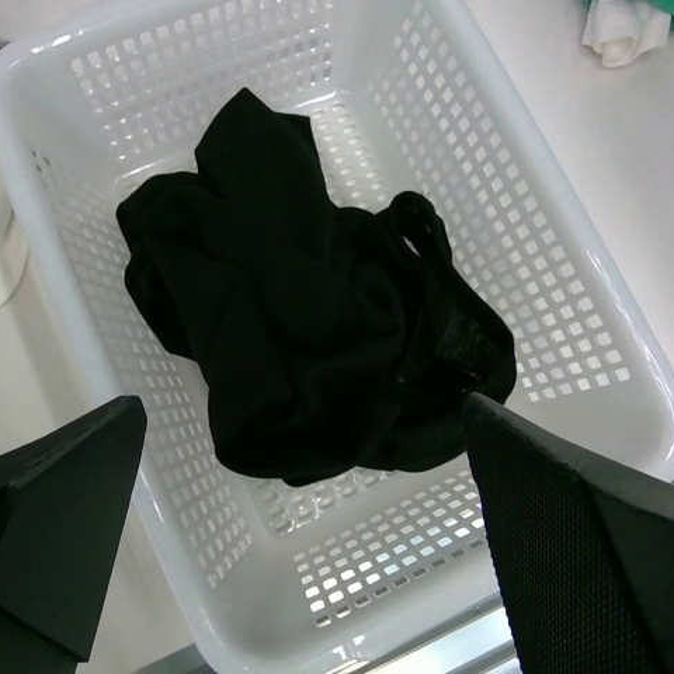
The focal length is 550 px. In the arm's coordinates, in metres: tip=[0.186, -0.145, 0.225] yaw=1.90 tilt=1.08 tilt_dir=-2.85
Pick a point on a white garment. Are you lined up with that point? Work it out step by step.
White garment: pixel (622, 28)
Where the gripper would land if it went straight down: (285, 427)
Error right in the picture ≈ 0.244 m
Error up in the picture ≈ 0.285 m
Picture right, in the arm's axes = (cos(yaw), sin(yaw)) = (cos(1.90), sin(1.90)) = (-0.323, 0.946)
Picture up, in the arm's axes = (-sin(yaw), cos(yaw)) = (-0.946, -0.323)
Move = error right × picture right + error up × picture up = 0.244 × (-0.323, 0.946) + 0.285 × (-0.946, -0.323) = (-0.348, 0.139) m
Target = tip + move = (0.186, -0.145) + (-0.348, 0.139) = (-0.162, -0.006) m
Length of the move = √((-0.348)² + 0.139²) = 0.375 m
Lined up (within 0.02 m)? 0.375 ≥ 0.02, so no
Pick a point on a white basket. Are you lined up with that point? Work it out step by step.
White basket: pixel (318, 576)
Where the gripper would land if it went straight down: (285, 427)
Error right in the picture ≈ 0.020 m
Error up in the picture ≈ -0.077 m
Picture right, in the arm's axes = (cos(yaw), sin(yaw)) = (cos(1.90), sin(1.90)) = (-0.323, 0.946)
Picture up, in the arm's axes = (-sin(yaw), cos(yaw)) = (-0.946, -0.323)
Move = error right × picture right + error up × picture up = 0.020 × (-0.323, 0.946) + (-0.077) × (-0.946, -0.323) = (0.066, 0.044) m
Target = tip + move = (0.186, -0.145) + (0.066, 0.044) = (0.252, -0.101) m
Length of the move = √(0.066² + 0.044²) = 0.079 m
Lined up (within 0.02 m)? 0.079 ≥ 0.02, so no
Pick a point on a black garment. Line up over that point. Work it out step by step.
Black garment: pixel (339, 343)
Where the gripper would land if it went straight down: (285, 427)
Error right in the picture ≈ 0.027 m
Error up in the picture ≈ 0.042 m
Picture right, in the arm's axes = (cos(yaw), sin(yaw)) = (cos(1.90), sin(1.90)) = (-0.323, 0.946)
Picture up, in the arm's axes = (-sin(yaw), cos(yaw)) = (-0.946, -0.323)
Move = error right × picture right + error up × picture up = 0.027 × (-0.323, 0.946) + 0.042 × (-0.946, -0.323) = (-0.048, 0.012) m
Target = tip + move = (0.186, -0.145) + (-0.048, 0.012) = (0.138, -0.133) m
Length of the move = √((-0.048)² + 0.012²) = 0.049 m
Lined up before moving (within 0.02 m)? 0.049 ≥ 0.02, so no
